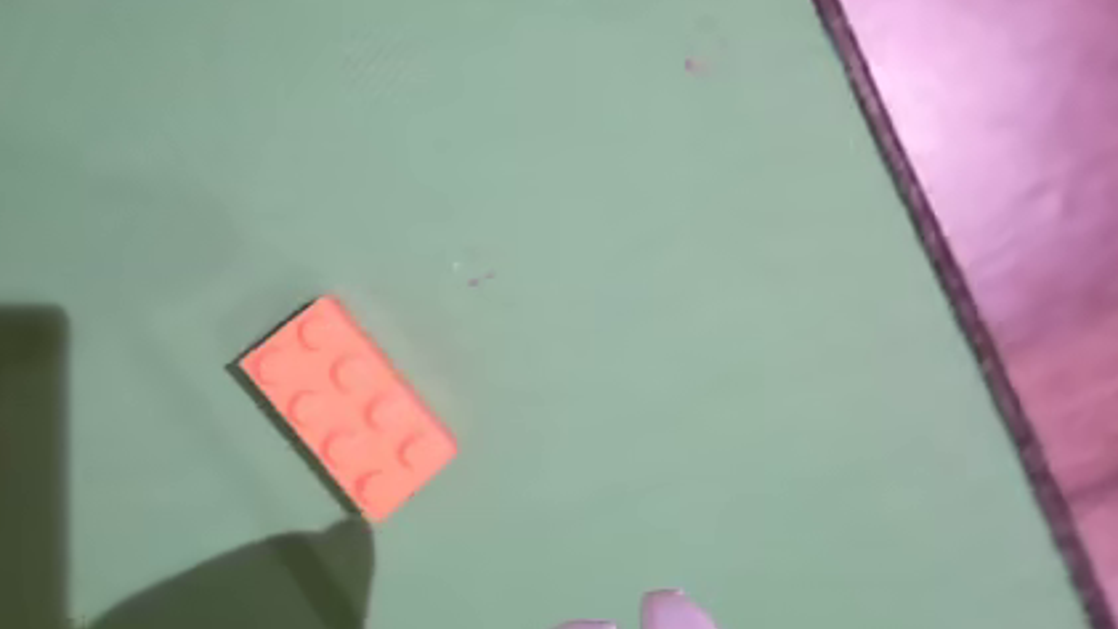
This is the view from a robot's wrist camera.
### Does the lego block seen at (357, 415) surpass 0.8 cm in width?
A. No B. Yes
B

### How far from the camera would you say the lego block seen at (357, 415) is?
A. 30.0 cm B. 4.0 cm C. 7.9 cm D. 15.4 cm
D

